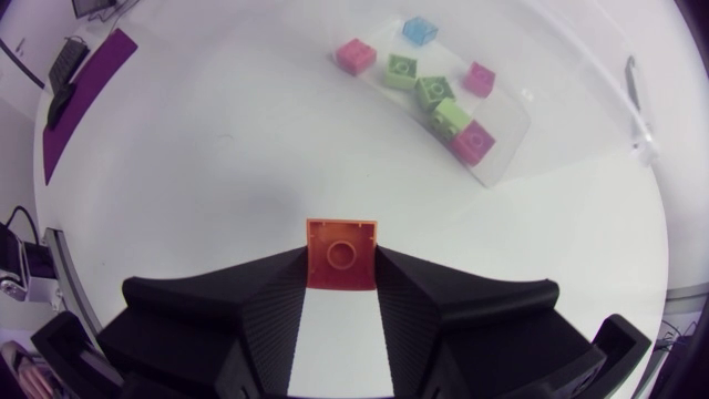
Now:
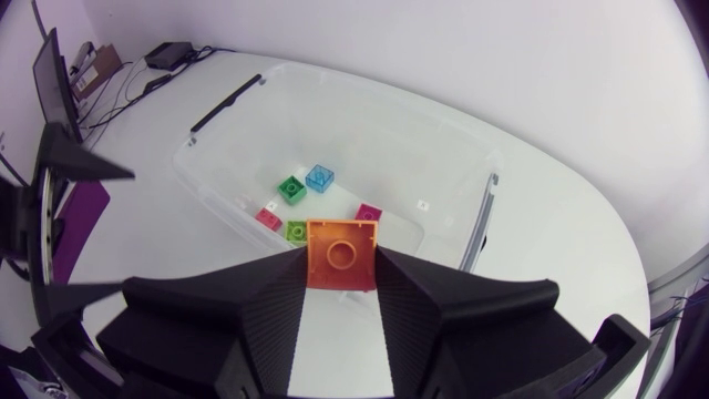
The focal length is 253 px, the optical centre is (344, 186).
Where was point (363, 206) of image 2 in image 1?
[475, 65]
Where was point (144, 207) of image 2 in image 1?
[181, 45]
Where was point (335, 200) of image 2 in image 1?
[436, 57]
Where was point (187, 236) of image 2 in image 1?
[236, 67]
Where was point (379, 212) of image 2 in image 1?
[492, 75]
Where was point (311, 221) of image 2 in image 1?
moved
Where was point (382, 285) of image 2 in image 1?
on the gripper
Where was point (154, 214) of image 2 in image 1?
[193, 49]
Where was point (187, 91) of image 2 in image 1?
out of view
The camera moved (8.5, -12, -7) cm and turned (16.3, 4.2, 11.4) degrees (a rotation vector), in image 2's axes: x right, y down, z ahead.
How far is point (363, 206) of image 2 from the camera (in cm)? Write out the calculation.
Same point in image 1: (475, 65)
Lens distortion: too large to triangulate
Depth ≈ 35.2 cm
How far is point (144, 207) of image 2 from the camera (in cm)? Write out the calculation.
Same point in image 1: (181, 45)
Lens distortion: too large to triangulate
Depth ≈ 37.7 cm
